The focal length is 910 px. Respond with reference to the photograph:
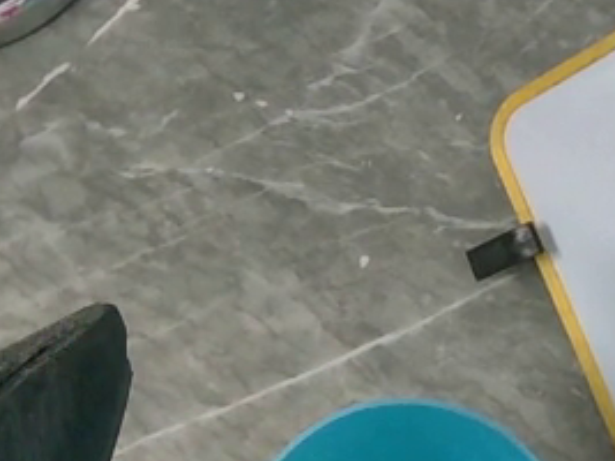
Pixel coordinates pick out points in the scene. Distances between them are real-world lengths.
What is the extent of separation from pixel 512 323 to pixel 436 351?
3.3 cm

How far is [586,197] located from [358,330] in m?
0.110

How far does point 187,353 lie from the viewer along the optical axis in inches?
15.23

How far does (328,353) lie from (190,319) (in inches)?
2.37

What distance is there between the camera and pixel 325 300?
0.382 meters

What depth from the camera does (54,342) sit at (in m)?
0.126

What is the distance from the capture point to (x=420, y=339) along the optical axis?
0.373 meters

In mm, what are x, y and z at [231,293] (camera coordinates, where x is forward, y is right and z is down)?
(389, -31, 27)

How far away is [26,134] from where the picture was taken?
41.9cm

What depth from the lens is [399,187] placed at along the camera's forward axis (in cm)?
38.7

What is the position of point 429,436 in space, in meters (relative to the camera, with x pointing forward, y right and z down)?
(0.232, 0.032, 0.053)

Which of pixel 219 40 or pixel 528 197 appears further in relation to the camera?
pixel 219 40

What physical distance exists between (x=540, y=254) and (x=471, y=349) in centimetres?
5.1

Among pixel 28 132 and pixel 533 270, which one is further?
pixel 28 132

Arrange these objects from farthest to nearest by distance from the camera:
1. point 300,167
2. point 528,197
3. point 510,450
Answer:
point 300,167
point 528,197
point 510,450

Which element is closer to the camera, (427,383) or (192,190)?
(427,383)

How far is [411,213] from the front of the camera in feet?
1.261

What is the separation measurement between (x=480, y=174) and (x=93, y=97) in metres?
0.175

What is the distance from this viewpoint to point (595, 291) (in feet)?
1.086

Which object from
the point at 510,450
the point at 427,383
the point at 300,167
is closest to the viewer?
the point at 510,450

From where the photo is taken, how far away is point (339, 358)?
0.377 metres

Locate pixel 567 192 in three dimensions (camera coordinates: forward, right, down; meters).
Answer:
(0.335, 0.099, -0.014)

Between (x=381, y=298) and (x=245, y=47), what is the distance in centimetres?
12.9
